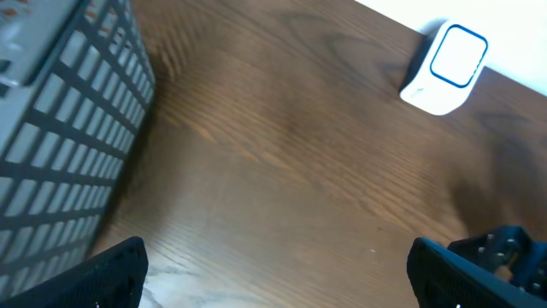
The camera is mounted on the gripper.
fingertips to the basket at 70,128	21.2 centimetres.
